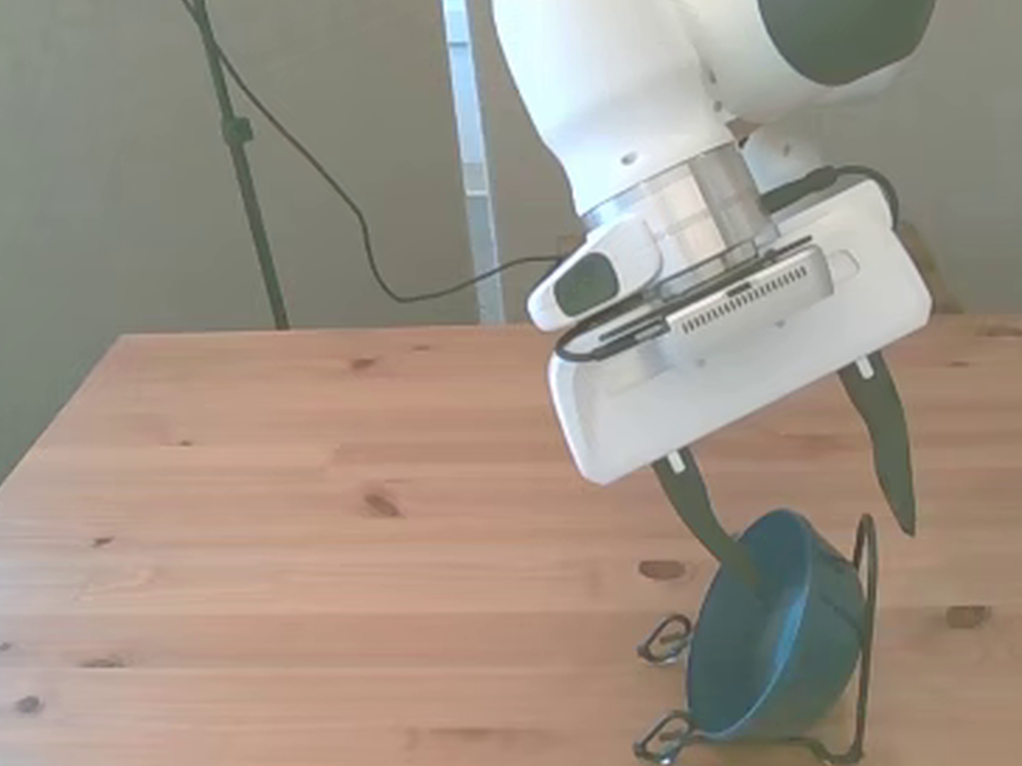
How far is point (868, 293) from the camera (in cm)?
55.4
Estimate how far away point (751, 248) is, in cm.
55.3
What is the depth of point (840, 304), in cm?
55.4
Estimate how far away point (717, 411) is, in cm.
55.3
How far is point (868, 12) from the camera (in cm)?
50.5
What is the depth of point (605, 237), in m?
0.53
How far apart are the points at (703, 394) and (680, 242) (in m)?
0.08
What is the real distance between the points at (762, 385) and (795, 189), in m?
0.10
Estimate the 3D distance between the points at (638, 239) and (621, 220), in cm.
1.3
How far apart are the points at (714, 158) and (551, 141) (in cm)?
8.1
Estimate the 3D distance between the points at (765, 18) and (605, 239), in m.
0.13
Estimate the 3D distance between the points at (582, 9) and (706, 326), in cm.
16.2
